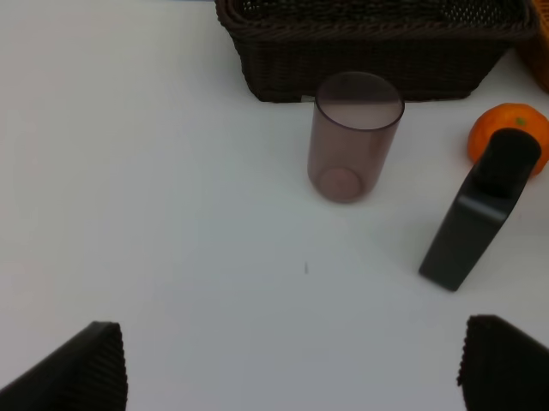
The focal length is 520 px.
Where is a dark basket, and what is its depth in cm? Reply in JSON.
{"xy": [377, 44], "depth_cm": 45.4}
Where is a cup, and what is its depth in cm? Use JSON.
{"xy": [353, 138], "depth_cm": 38.6}
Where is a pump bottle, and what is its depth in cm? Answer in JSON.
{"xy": [480, 218], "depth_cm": 33.9}
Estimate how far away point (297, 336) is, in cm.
38.4
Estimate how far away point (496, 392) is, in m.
0.109
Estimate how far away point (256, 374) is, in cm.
36.5
